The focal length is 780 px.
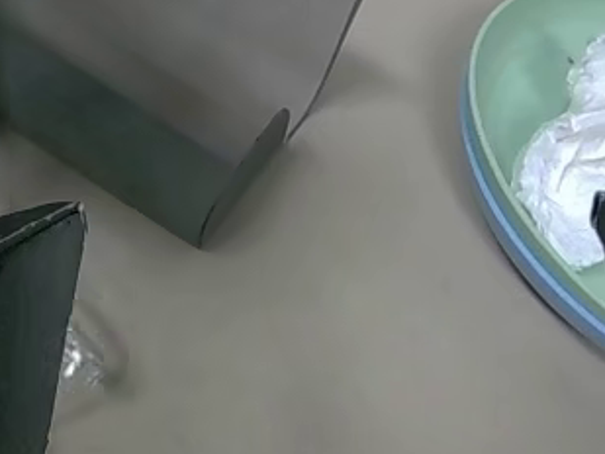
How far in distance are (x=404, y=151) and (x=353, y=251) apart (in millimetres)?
47

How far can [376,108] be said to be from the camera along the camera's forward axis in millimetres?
282

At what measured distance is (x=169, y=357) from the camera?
0.217m

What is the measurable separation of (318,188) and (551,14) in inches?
5.26

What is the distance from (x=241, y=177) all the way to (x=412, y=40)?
4.35 inches

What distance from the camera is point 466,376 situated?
0.240 m

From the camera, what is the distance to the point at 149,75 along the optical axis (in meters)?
0.244

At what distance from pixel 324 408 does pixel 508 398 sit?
2.25 inches

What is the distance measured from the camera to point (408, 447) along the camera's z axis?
8.83 inches

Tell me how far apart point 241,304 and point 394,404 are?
5.2 cm

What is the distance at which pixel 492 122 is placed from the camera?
28.7cm

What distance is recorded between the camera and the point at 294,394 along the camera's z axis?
0.223 metres

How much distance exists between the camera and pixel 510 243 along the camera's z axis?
25.3cm

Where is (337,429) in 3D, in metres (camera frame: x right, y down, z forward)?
(0.009, 0.056, 0.222)

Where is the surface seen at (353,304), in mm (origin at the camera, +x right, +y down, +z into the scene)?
(15, 23, 242)

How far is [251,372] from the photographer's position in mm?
222

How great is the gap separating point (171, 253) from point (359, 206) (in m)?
0.066

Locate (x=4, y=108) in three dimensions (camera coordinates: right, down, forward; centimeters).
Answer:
(-9.5, -3.7, 23.8)
